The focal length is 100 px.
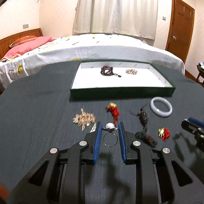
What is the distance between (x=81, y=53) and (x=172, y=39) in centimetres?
219.0

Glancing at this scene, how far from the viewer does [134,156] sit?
2.54 inches

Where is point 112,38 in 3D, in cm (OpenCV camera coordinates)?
(9.9, -68.7, 88.8)

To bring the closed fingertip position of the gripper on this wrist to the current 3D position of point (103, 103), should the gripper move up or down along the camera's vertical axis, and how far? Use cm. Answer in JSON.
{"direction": "up", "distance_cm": 3.1}

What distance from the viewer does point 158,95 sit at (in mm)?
263

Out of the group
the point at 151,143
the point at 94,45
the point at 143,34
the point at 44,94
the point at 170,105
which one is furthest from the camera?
the point at 143,34

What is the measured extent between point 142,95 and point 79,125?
0.616 feet

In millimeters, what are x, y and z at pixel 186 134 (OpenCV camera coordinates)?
(204, 81, 159)

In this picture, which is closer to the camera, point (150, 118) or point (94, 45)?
point (150, 118)

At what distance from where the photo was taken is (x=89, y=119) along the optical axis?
0.671ft

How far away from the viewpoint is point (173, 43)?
1446mm

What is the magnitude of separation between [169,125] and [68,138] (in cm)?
22.8

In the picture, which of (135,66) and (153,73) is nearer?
(153,73)

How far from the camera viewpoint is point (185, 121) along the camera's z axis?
0.13 m

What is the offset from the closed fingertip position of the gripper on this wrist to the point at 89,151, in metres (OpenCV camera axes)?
(-0.023, 0.007, -0.058)

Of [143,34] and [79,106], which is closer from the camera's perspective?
[79,106]

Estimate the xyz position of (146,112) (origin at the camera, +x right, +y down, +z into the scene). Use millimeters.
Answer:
(109, 26, 220)

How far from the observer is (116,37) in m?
1.14

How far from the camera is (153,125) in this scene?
19.0 centimetres

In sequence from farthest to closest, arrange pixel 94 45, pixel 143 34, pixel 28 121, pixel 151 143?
pixel 143 34 → pixel 94 45 → pixel 28 121 → pixel 151 143

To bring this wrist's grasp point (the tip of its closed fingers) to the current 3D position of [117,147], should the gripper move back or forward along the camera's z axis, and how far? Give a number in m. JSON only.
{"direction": "forward", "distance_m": 0.029}

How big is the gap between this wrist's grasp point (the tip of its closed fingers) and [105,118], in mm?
78

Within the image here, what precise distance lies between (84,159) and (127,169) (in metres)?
0.11

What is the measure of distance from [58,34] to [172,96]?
2.23m

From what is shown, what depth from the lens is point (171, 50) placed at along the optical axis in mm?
1602

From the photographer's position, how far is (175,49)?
1551mm

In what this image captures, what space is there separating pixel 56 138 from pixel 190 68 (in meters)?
3.00
